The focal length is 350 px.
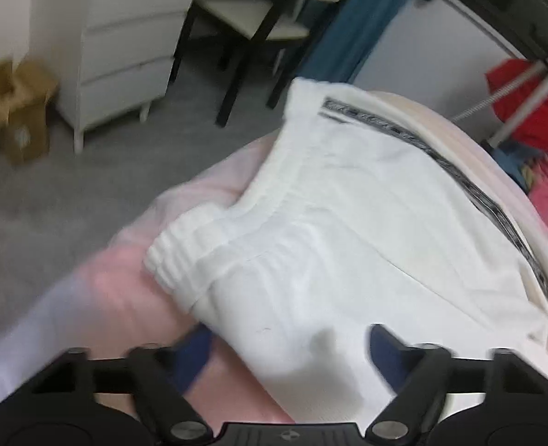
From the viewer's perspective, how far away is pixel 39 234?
822 millimetres

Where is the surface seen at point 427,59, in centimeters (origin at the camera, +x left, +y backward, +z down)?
(-75.2, -147.3, -83.5)

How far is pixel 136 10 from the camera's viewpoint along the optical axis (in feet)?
2.472

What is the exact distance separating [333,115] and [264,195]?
0.191 meters

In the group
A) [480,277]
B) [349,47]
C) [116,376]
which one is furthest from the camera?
[349,47]

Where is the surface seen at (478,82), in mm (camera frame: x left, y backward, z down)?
(-976, -1370, -708)

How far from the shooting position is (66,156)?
100.0cm

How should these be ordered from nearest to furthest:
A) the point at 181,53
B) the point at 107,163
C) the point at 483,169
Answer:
1. the point at 483,169
2. the point at 107,163
3. the point at 181,53

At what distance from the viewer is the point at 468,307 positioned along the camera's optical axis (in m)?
0.286

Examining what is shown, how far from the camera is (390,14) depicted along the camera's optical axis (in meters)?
1.373

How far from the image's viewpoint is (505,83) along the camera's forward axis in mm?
1061

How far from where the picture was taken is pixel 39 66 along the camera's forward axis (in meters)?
0.865

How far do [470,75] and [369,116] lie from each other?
140.2 cm

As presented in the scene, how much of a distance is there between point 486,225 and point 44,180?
1146 millimetres

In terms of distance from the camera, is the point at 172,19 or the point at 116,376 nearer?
the point at 116,376

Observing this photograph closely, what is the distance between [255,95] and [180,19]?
71.0 cm

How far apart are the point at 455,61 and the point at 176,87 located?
1.317 metres

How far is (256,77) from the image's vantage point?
1.695 m

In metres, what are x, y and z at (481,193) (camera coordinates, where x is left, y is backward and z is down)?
(-0.274, -0.399, -0.045)

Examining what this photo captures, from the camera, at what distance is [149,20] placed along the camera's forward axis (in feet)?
2.686

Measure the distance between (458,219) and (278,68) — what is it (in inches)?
63.66

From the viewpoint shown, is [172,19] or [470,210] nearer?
[470,210]

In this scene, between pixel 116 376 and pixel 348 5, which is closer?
pixel 116 376
